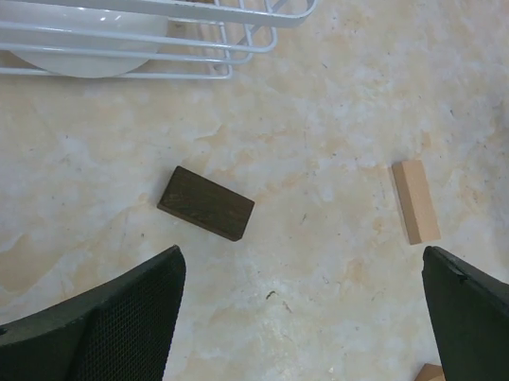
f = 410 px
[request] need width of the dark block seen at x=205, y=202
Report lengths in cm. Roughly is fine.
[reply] 3 cm
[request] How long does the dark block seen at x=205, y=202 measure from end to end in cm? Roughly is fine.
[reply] 6 cm
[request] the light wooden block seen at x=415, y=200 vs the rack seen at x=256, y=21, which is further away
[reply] the light wooden block
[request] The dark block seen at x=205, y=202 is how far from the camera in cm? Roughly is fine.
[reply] 28 cm
